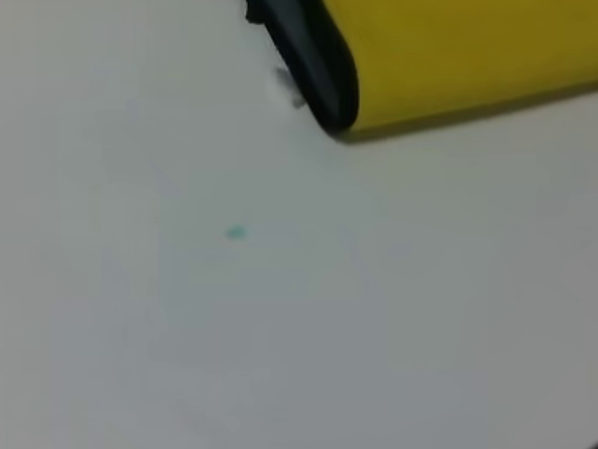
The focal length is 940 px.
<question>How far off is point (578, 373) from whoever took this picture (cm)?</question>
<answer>41.2 cm</answer>
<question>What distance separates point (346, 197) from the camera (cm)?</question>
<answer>45.1 cm</answer>
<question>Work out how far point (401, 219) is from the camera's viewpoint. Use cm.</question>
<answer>44.7 cm</answer>
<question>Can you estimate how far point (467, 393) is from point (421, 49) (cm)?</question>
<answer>17.7 cm</answer>
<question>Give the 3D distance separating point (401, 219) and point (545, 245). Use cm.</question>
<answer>6.8 cm</answer>
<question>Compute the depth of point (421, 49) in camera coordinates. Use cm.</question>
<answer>47.9 cm</answer>
